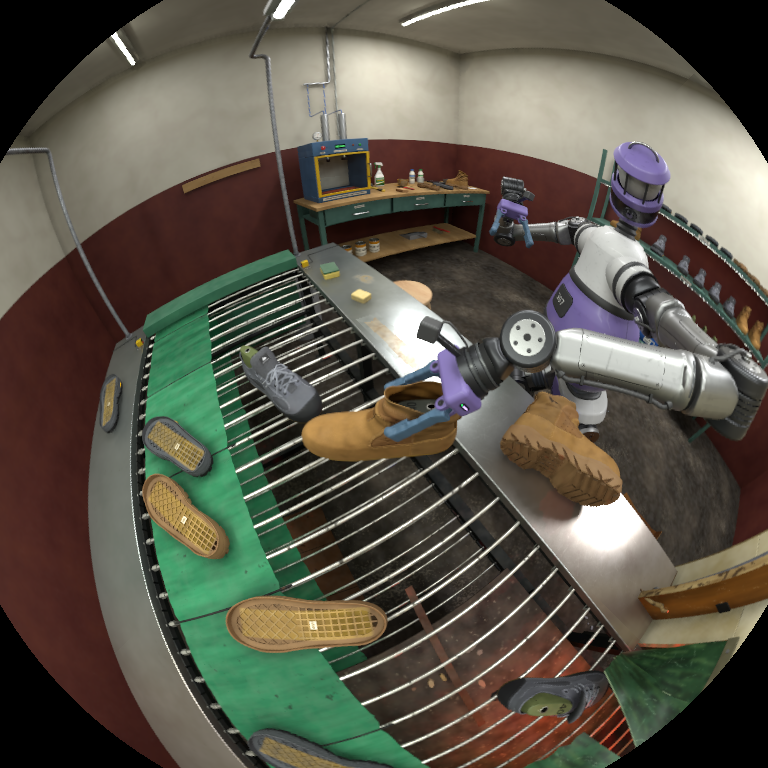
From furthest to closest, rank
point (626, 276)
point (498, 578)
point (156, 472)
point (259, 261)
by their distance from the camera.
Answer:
1. point (259, 261)
2. point (498, 578)
3. point (156, 472)
4. point (626, 276)

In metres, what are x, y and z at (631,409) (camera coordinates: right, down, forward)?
(1.882, 0.194, 1.405)

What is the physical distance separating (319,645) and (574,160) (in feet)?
10.664

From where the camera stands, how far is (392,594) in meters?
0.891

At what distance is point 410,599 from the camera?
1.875 feet

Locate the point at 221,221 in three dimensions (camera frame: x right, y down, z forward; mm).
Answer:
(-1450, -1450, 1761)

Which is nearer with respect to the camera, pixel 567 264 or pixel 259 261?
pixel 259 261

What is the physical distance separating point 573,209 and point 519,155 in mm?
815

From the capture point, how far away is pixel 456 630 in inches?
19.93

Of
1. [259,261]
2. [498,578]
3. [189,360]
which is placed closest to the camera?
[498,578]

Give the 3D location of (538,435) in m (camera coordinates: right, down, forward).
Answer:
(0.301, 0.100, 0.454)

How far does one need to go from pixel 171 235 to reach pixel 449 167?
316.4 centimetres

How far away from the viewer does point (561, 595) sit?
2.555 ft

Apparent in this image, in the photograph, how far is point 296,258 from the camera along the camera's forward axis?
1176 mm

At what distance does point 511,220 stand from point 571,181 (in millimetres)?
2117

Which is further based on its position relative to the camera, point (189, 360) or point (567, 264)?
point (567, 264)

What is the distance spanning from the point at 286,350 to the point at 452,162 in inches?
119.34

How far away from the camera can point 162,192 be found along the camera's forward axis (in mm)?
1238

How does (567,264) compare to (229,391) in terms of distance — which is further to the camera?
(567,264)

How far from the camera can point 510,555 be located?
0.959 metres

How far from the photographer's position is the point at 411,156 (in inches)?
86.52

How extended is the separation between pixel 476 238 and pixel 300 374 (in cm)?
262.7

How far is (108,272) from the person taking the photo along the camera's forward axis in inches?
51.48
